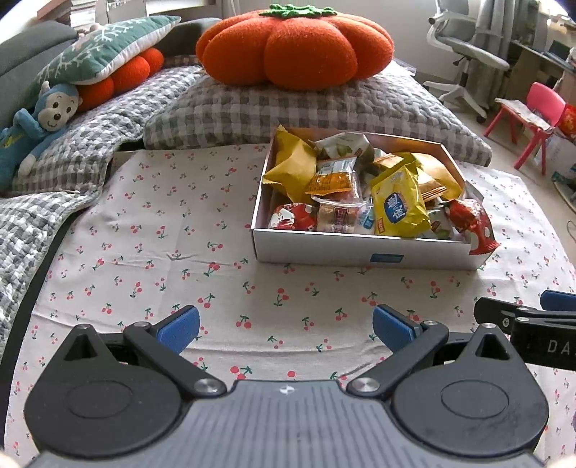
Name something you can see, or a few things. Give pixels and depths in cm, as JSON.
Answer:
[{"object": "cherry-print cloth", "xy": [162, 223], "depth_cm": 30.3}, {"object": "snack box", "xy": [360, 248], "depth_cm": 23.2}, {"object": "checked pillow", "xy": [306, 111], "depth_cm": 37.9}, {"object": "orange pumpkin cushion", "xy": [295, 47], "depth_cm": 30.1}]

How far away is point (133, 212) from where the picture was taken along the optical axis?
0.32 m

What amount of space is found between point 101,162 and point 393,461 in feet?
1.49

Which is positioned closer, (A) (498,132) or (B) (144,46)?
(B) (144,46)

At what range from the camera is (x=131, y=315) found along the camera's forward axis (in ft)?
0.75

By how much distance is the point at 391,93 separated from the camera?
39.0cm

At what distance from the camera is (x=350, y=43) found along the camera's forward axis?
1.036 feet

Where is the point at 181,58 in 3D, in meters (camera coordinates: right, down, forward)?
(-0.317, -0.568, 0.625)

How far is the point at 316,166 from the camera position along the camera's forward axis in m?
0.30

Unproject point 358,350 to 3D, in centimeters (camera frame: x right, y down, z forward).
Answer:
(6.0, 8.7, 20.5)

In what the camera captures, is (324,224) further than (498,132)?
No

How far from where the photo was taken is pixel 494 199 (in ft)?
1.07

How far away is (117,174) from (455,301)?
1.587 feet

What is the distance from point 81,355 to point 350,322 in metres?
0.20

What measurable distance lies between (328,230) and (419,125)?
293 mm

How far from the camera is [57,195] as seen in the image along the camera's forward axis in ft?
0.97

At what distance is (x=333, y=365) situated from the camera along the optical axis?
199 millimetres
